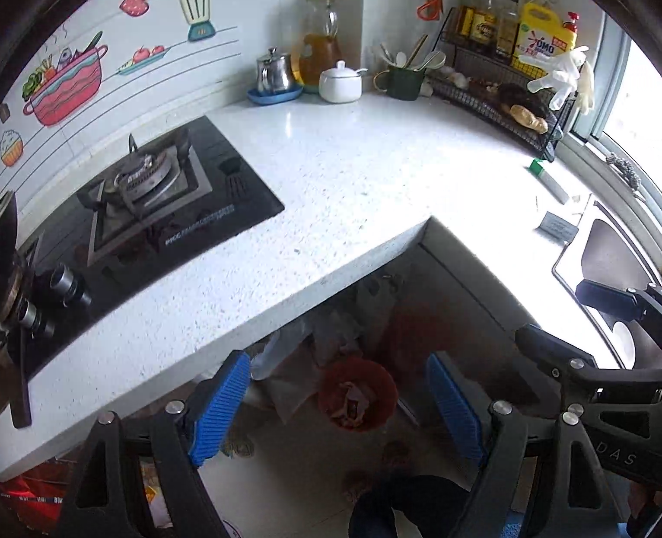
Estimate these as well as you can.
Could you tell me how far apart the surface at (227, 329) and the surface at (405, 262) really are?
That's roughly 26.9 cm.

delta depth the surface at (348, 165) vs the surface at (227, 329)?
By about 12.8 cm.

Judge whether the surface at (405, 262) lies more than 87 cm away from the camera. Write 1 for yes and 0 for no.
0

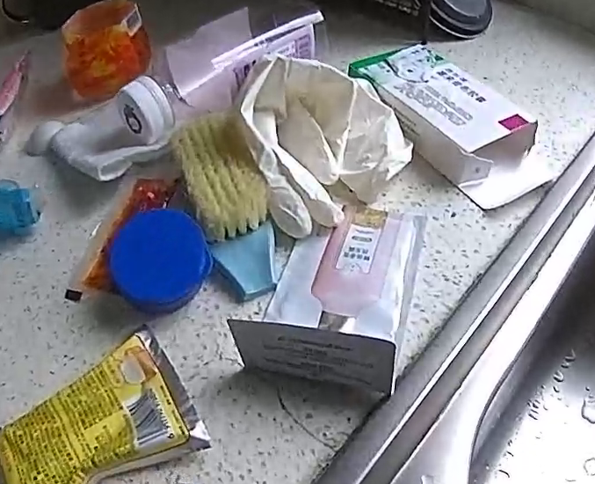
Could you tell me how far apart the surface at (228, 225) and the surface at (417, 158) really are?
That's roughly 11.4 cm.

delta depth the surface at (417, 158) vs the surface at (315, 296)?
By about 5.5 cm.

Judge whether the surface at (178, 157) lies more than 60 cm away from the camera. Write 1 for yes and 0 for no.
0

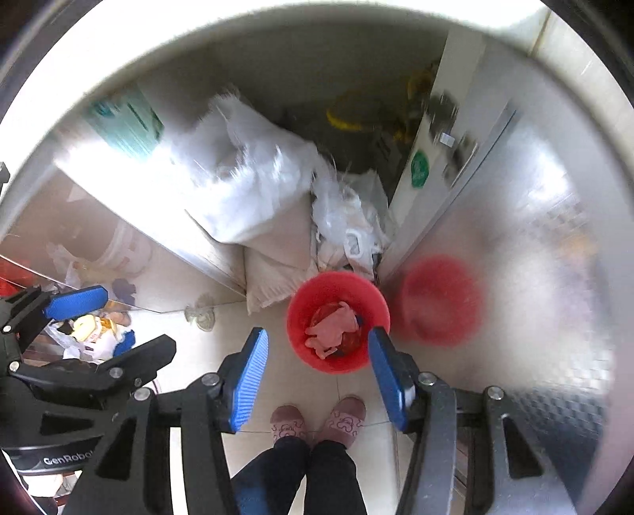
Could you tell me how far apart the surface at (396, 301) and the surface at (235, 231) really are?
That's roughly 33.4 cm.

delta depth the surface at (396, 301) vs the surface at (430, 272)?
By about 17.7 cm.

Judge whether the surface at (140, 213) lies more than 9 cm away from the camera. Write 1 for yes and 0 for no.
1

